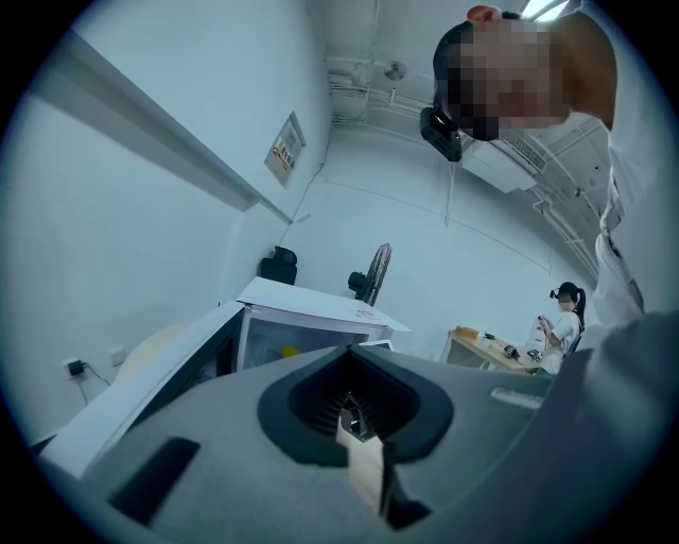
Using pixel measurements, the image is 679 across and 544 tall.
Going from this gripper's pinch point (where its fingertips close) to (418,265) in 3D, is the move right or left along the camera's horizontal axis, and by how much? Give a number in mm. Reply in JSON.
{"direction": "right", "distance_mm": 898}

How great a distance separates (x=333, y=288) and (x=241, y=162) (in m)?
1.470

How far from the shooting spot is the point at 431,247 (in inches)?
70.77

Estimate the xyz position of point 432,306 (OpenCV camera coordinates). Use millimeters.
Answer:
(1111, 464, 1806)

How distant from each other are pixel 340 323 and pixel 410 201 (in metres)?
1.932

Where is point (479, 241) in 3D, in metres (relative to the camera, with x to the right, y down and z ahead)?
(1.847, -0.373, 1.768)

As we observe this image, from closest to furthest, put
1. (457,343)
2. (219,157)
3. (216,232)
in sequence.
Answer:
(219,157), (216,232), (457,343)

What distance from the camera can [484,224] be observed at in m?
1.758

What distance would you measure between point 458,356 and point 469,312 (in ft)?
2.013

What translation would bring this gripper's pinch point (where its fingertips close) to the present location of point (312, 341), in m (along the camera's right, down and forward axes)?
(-0.123, 0.224, 0.466)

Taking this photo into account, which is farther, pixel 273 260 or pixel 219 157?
pixel 273 260

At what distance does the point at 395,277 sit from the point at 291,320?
167.0cm

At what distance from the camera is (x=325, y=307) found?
40.2cm

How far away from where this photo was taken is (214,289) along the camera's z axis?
103.7 cm

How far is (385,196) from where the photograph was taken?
181.0cm

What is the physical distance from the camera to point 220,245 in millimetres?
995

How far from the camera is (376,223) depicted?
5.962 feet

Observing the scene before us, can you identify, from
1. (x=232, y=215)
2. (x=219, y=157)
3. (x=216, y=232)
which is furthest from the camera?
(x=232, y=215)

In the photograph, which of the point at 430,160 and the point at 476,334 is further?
the point at 430,160

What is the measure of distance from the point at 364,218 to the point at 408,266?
771 mm

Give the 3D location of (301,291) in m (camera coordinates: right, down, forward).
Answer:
(-0.132, 0.073, 0.507)

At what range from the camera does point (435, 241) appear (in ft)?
5.889

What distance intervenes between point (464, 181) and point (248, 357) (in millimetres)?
2821

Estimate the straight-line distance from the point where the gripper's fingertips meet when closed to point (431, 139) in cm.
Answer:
28.8

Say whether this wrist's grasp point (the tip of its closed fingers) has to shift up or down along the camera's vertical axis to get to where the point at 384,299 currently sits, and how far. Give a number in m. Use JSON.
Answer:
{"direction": "down", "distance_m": 0.296}

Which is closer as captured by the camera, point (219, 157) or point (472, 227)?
point (219, 157)

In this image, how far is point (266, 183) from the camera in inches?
42.09
